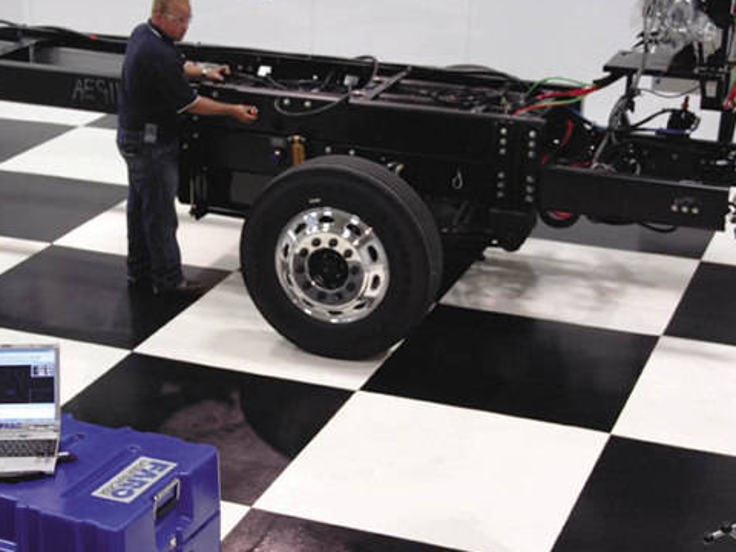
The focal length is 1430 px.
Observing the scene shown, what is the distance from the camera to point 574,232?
7286 mm

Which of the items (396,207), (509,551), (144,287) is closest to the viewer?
(509,551)

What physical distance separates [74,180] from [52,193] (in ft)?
0.89

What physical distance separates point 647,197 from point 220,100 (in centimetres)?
185

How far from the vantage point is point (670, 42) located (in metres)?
5.57

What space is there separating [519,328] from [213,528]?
2.54m

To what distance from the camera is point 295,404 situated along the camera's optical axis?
532 centimetres

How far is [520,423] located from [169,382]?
1.35 m

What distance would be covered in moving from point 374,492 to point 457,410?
2.32ft

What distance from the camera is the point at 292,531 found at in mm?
4456

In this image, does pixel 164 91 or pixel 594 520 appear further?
pixel 164 91

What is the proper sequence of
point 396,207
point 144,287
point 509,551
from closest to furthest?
point 509,551 → point 396,207 → point 144,287

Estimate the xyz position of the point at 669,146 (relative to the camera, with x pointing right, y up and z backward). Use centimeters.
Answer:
(120, 52, -574)

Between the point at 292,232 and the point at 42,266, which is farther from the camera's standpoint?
the point at 42,266

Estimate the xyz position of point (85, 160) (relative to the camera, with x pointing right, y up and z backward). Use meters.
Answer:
(-1.64, 0.67, -8.23)

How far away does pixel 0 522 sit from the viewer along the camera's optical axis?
3495 millimetres

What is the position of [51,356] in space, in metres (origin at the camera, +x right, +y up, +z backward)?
(-0.84, -0.21, -3.76)

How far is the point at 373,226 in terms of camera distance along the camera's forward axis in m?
5.43

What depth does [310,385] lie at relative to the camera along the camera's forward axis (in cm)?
547

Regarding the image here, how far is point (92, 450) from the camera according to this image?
3.71 meters

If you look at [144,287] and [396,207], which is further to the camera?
[144,287]

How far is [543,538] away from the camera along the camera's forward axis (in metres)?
4.46

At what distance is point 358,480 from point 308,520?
1.02 feet
